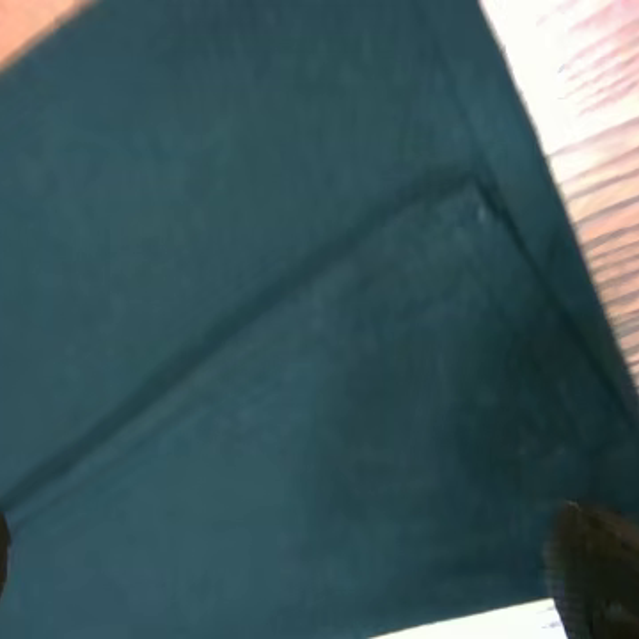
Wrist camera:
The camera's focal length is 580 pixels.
The horizontal offset in the image from the tool tip to the black fabric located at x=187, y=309 is 4.3cm left.
The approach-axis offset between the TCP and the black fabric is 18.0cm.
